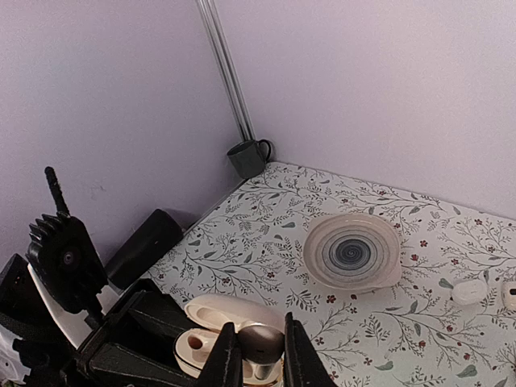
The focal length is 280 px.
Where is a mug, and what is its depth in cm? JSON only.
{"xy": [247, 157], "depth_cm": 77.6}
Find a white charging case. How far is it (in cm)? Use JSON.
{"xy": [210, 310], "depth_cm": 12.2}
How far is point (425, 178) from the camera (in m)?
0.535
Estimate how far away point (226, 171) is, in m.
0.825
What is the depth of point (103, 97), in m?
0.506
